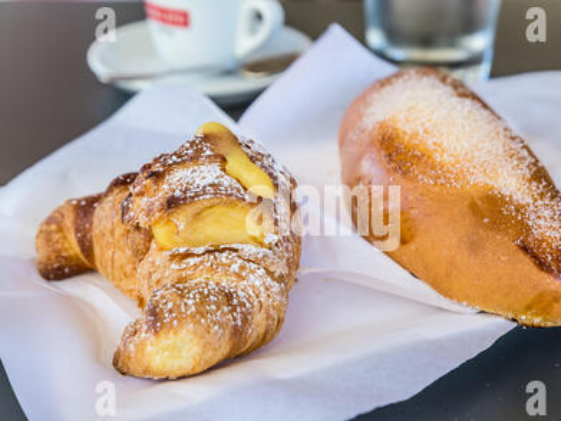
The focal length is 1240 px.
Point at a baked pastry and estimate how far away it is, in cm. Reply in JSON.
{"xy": [471, 201], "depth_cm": 47.0}
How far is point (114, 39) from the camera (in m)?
0.71
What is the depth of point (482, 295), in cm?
45.9
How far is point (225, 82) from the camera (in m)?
0.65
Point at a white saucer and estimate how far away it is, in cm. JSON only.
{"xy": [208, 84], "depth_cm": 65.3}
